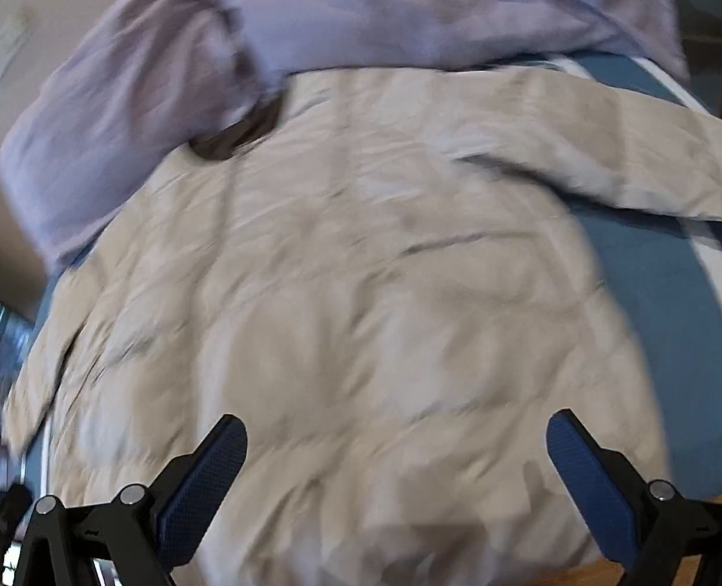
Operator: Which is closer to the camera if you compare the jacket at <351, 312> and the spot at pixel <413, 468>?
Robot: the spot at pixel <413, 468>
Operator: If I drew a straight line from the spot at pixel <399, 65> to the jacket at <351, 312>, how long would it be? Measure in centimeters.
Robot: 33.8 centimeters
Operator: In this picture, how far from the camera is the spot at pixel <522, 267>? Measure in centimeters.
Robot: 21.2 centimeters
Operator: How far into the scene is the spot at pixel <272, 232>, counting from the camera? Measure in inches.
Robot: 12.5 inches
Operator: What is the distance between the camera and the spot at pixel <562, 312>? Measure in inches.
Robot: 7.5 inches
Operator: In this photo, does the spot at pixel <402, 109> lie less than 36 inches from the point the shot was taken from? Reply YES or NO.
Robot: YES
